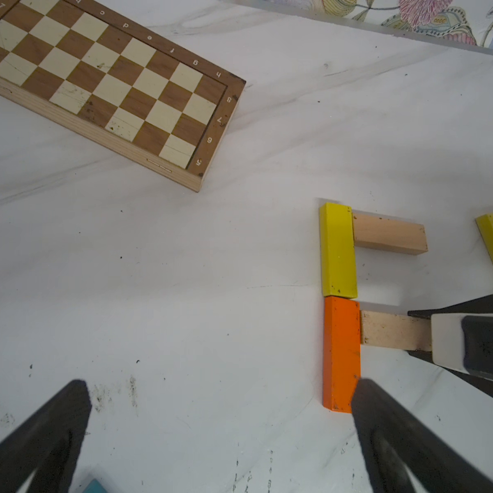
the orange block at (342,310) separation from fingertips ... 193 mm
end effector to the beige plank at (380,233) axial ... 197 mm
remaining end effector advance to the yellow block at (339,269) ... 162 mm
